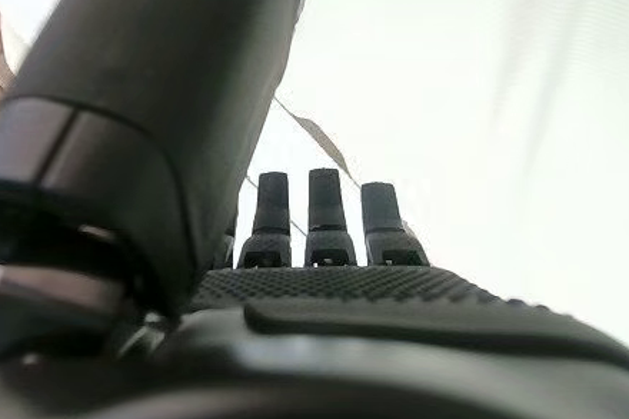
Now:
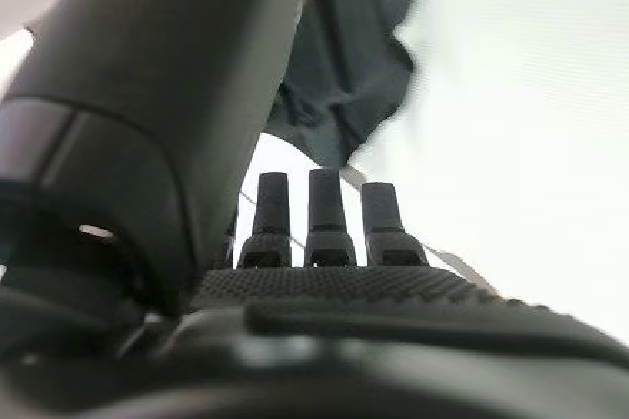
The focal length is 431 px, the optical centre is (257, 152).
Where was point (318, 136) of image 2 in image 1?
out of view
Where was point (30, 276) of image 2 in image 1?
on the gripper
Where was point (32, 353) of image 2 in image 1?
on the gripper
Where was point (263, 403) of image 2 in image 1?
on the gripper
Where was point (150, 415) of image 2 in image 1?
on the gripper
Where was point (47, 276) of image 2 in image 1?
on the gripper
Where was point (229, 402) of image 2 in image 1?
on the gripper
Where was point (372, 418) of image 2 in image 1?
on the gripper
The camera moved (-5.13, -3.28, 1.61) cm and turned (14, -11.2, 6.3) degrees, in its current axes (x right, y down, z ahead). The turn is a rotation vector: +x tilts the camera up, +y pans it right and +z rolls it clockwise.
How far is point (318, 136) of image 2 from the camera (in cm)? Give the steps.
Same point in image 1: out of view, so can't triangulate
Depth ≈ 42.7 cm
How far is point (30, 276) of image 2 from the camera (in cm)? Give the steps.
Same point in image 1: it moves with the camera, so can't triangulate
Depth ≈ 4.5 cm
